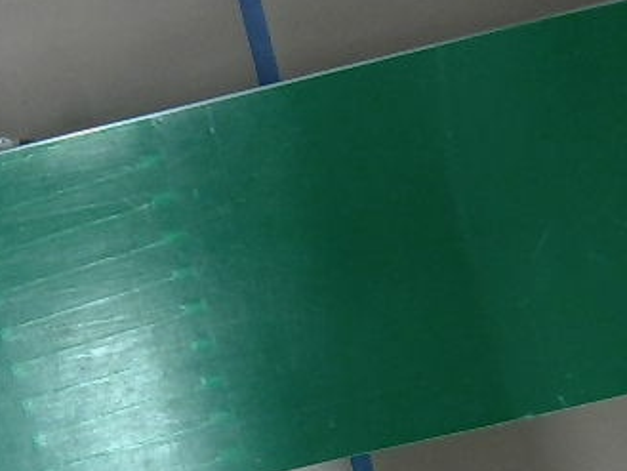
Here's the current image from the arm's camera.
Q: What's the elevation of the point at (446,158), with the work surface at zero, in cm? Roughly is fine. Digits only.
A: 7
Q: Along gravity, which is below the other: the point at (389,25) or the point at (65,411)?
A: point at (389,25)
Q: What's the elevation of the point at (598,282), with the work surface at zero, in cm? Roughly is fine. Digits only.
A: 7
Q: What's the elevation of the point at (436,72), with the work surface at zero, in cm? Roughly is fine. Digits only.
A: 7
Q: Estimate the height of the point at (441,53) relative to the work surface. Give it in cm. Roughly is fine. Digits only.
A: 7
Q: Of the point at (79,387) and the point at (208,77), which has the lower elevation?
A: point at (208,77)
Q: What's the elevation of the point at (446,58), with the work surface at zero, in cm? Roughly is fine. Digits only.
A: 7
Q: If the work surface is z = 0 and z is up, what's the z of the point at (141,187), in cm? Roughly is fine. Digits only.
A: 7
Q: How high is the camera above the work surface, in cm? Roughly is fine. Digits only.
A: 41
